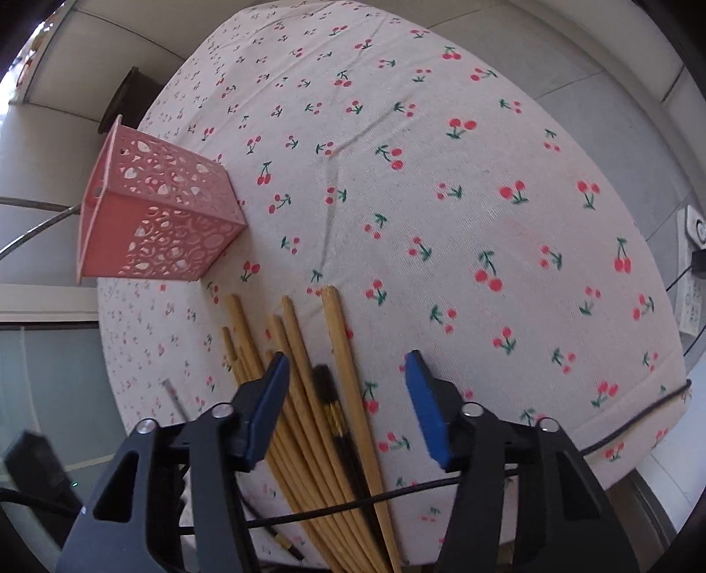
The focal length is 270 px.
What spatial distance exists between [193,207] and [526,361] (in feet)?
0.62

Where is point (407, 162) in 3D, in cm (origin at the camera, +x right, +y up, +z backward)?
(3.1, 6.7, -12.8)

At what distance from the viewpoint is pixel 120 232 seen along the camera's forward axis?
0.338ft

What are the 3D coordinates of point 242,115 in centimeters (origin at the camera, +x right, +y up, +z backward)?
(-8.9, 14.9, -18.2)

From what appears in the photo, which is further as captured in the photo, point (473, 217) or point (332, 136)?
point (332, 136)

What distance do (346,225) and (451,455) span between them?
118 mm

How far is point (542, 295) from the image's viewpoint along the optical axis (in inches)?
3.97

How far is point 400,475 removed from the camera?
0.12m

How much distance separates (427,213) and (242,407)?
115 mm

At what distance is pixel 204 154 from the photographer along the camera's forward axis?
7.88 inches

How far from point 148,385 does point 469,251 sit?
341 millimetres

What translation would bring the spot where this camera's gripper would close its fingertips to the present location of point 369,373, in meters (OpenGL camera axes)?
(0.010, -0.006, -0.006)

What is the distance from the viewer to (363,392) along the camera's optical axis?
136 mm

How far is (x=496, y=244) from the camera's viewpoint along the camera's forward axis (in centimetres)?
11.0

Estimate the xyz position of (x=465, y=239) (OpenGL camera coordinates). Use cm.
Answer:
(5.4, 2.4, -11.7)

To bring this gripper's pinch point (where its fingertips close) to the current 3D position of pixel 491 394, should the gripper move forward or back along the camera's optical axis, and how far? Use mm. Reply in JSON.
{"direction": "back", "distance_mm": 20}

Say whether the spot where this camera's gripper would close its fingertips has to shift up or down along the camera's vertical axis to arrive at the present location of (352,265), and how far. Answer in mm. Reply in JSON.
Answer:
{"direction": "up", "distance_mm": 50}

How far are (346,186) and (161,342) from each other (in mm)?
230

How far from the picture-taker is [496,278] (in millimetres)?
110

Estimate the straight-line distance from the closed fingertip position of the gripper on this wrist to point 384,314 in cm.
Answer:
3.0

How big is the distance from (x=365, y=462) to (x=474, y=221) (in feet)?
0.45

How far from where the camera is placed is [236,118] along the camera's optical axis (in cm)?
18.5

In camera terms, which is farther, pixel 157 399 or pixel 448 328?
pixel 157 399

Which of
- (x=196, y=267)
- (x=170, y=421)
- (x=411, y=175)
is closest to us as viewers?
(x=411, y=175)

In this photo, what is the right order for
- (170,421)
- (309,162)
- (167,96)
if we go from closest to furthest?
1. (309,162)
2. (170,421)
3. (167,96)

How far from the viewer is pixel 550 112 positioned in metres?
0.09
